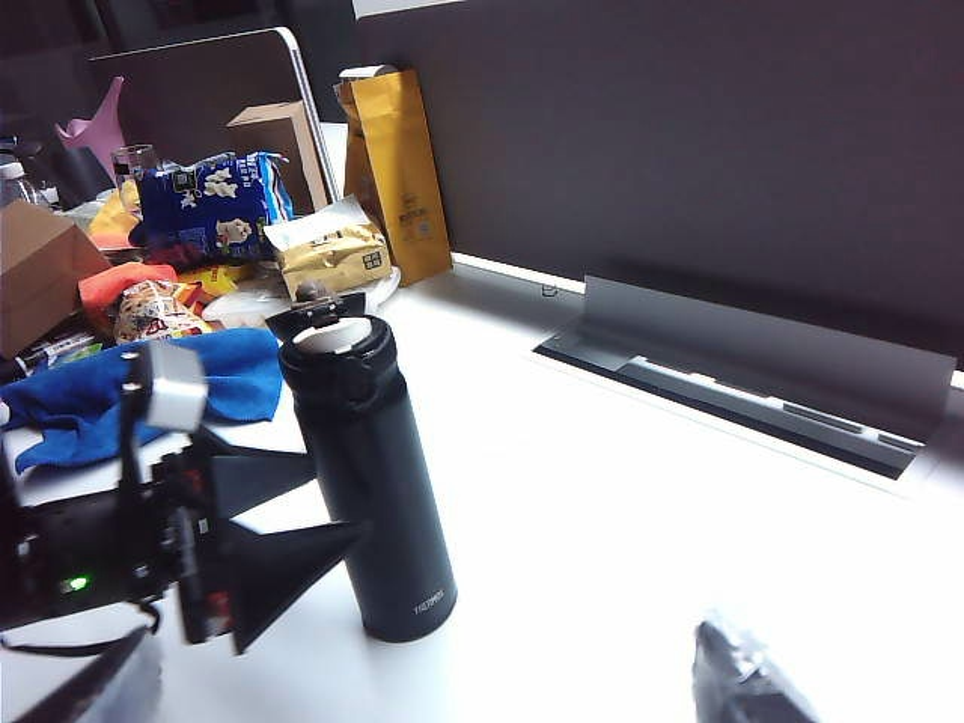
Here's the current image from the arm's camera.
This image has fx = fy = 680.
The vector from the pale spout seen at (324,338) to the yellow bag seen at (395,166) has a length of 598 millimetres.
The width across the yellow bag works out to 130 millimetres.
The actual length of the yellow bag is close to 282 millimetres.
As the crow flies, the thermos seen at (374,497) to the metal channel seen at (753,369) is 413 millimetres.
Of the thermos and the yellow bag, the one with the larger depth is the yellow bag.
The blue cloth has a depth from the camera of 721 millimetres.
